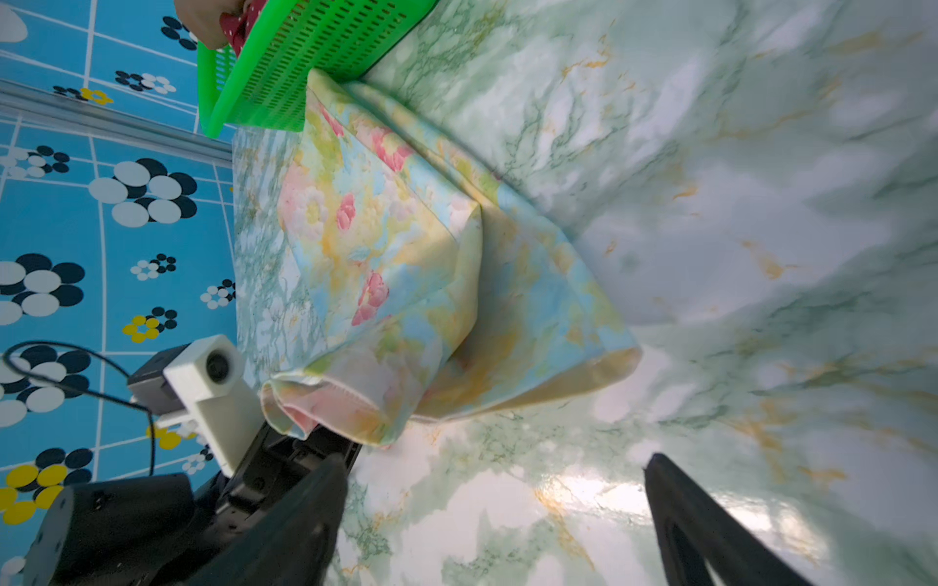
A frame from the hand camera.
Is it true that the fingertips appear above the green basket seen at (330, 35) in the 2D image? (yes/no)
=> no
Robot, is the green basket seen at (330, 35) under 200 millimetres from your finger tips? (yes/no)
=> no
